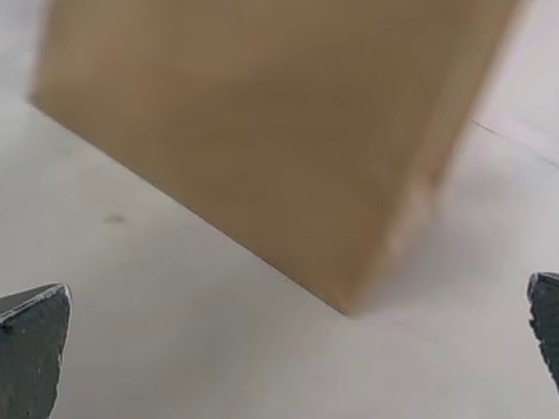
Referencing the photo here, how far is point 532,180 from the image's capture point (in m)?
0.339

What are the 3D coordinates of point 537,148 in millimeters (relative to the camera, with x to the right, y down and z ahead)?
(146, -34, 365)

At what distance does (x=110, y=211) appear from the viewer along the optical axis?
26.4 centimetres

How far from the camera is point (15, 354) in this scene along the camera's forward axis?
0.077 meters

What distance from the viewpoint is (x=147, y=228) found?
26.0 cm

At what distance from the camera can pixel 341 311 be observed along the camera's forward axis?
244 mm

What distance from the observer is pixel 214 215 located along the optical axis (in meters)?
0.265

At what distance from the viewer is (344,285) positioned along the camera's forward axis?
0.790 ft

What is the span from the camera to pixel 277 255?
0.253m

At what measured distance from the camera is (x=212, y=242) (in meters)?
0.260
